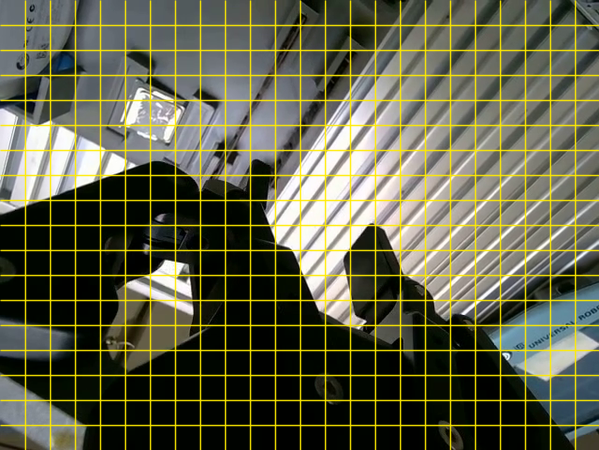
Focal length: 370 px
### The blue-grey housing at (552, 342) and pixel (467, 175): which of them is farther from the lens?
the blue-grey housing at (552, 342)

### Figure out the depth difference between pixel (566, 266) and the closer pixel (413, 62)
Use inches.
3.6 in

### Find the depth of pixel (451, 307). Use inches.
14.5 in

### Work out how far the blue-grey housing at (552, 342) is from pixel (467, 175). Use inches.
7.3 in

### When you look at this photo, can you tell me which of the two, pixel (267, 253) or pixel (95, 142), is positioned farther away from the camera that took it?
pixel (95, 142)

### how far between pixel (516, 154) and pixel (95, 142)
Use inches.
12.6 in

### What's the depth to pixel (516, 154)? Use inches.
11.3 in

